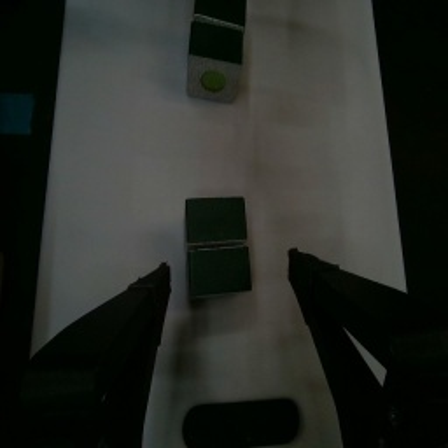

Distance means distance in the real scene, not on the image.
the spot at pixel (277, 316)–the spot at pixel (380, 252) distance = 7.8 centimeters.
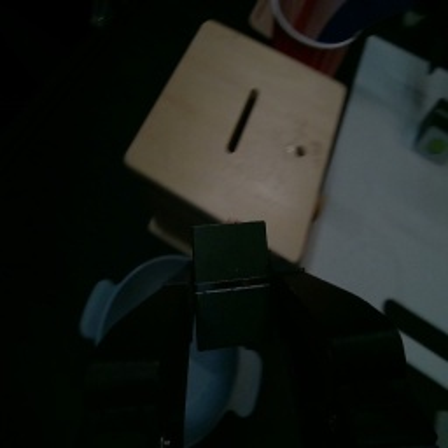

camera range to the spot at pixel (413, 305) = 34.7 centimeters.
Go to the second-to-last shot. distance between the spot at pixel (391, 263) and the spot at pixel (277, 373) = 9.5 centimeters.
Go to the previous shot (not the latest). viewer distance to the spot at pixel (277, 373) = 16.0 centimeters.
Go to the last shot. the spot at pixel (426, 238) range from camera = 37.5 centimeters.
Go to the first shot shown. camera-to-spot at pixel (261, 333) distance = 16.2 centimeters.
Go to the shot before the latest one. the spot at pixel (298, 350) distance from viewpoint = 16.3 centimeters.
